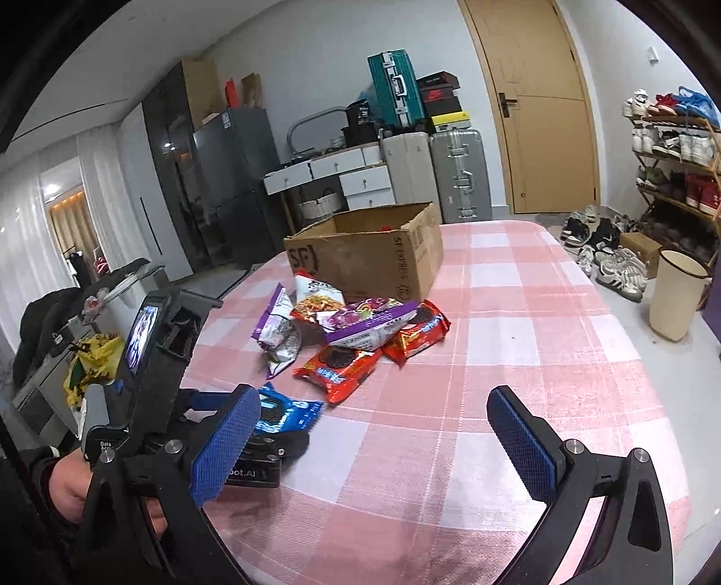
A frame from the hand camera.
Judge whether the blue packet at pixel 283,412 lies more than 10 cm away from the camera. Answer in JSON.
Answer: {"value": true}
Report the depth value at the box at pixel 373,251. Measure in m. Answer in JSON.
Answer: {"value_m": 0.321}
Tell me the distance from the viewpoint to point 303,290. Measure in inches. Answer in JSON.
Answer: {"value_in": 13.0}
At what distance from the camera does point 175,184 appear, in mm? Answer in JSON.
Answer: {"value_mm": 2063}
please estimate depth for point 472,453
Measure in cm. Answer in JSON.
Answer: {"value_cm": 17.0}
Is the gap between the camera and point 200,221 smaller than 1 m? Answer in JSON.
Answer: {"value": false}
